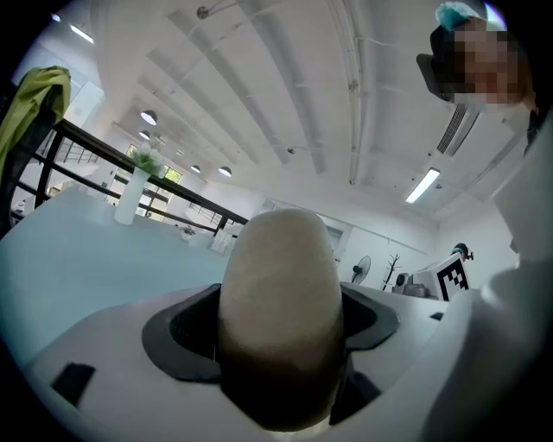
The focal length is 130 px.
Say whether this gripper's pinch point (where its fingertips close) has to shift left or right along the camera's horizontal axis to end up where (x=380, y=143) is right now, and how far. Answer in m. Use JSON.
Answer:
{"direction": "right", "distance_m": 2.160}

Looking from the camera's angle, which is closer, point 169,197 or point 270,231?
point 270,231

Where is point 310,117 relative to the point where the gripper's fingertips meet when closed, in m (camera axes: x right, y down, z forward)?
(0.771, -2.411, 2.372)

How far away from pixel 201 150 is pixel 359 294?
267.73 inches

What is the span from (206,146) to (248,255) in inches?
252.11

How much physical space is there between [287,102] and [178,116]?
3.98m

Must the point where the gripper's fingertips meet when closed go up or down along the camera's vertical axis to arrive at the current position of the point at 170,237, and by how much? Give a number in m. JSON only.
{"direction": "down", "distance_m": 0.038}

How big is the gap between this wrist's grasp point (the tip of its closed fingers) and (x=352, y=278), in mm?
3460

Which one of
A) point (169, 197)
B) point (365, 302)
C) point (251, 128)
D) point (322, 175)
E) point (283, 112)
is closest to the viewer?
point (365, 302)

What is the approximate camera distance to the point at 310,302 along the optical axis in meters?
0.06

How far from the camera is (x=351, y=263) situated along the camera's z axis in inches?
121.41

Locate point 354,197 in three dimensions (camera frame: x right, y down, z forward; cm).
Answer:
(237.6, -69.8, 358.4)

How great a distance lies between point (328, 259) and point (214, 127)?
5421 millimetres

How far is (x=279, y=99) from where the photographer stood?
2.33 m

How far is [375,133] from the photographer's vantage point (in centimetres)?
191.0

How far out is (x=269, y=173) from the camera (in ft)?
16.86

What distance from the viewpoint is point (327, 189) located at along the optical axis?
13.159ft

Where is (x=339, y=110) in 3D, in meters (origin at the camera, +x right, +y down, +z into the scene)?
(1.225, -2.168, 1.949)

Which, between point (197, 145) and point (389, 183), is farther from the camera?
point (197, 145)

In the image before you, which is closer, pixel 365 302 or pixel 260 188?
pixel 365 302

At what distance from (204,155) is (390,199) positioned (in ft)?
24.89

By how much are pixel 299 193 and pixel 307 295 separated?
4.46 m

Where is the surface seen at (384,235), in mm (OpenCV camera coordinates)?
(2910, 413, 2924)

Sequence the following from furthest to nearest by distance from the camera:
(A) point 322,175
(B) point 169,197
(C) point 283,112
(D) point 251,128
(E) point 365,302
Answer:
(B) point 169,197 → (A) point 322,175 → (D) point 251,128 → (C) point 283,112 → (E) point 365,302

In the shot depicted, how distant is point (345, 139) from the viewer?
2.56 meters

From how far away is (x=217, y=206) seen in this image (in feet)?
3.68

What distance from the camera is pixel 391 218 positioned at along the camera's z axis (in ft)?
9.71
